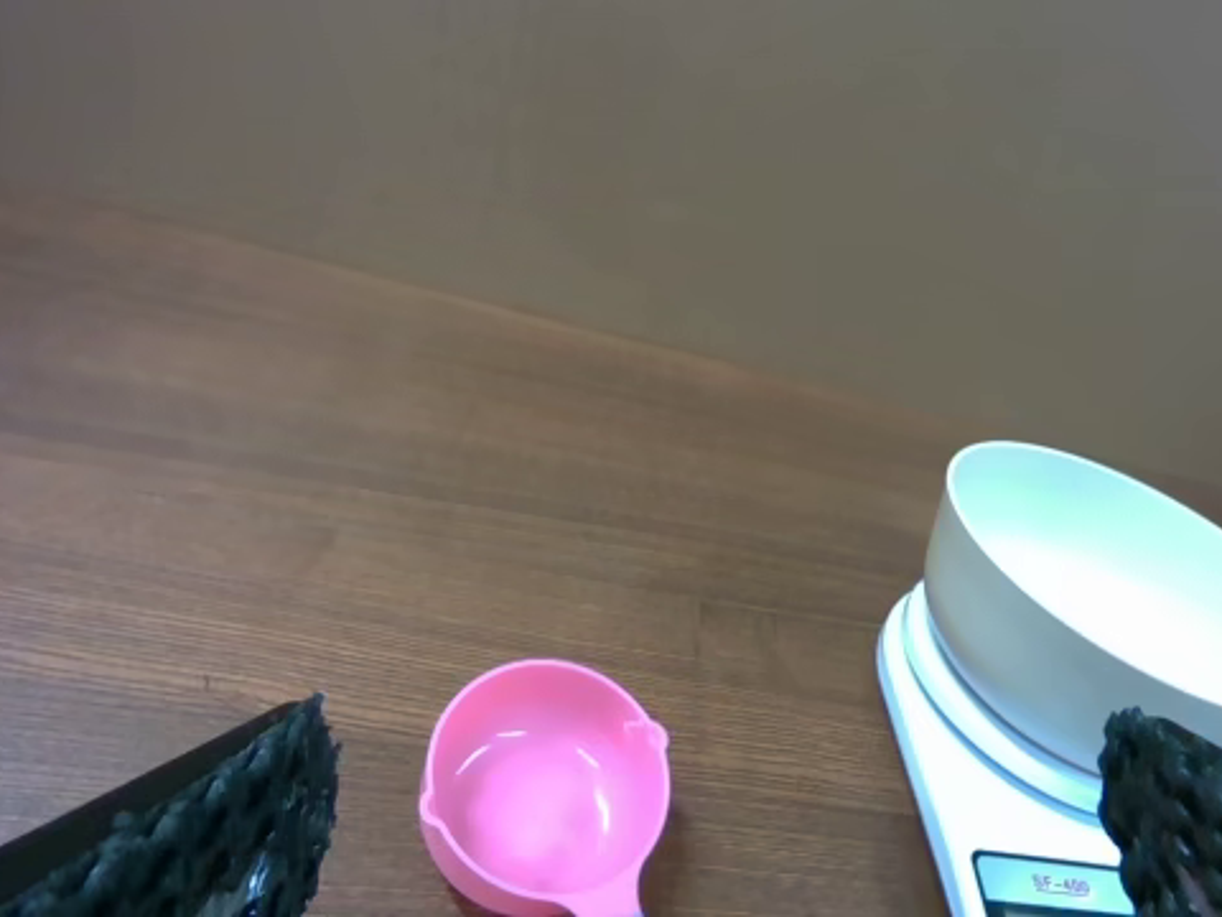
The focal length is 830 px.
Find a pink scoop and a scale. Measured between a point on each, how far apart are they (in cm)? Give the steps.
Pink scoop: pixel (546, 762), depth ≈ 27.0 cm
Scale: pixel (1027, 857), depth ≈ 28.7 cm
Difference in the image plane ≈ 16.9 cm
Depth difference = 28.7 - 27.0 = 1.7 cm
Straight-line distance = √(difference in the image plane² + depth difference²) = √(16.9² + 1.7²) = 17.0 cm
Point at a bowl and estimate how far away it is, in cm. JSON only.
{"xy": [1106, 607], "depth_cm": 39.8}
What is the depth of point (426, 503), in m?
0.384
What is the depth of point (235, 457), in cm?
36.9
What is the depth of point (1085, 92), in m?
0.545
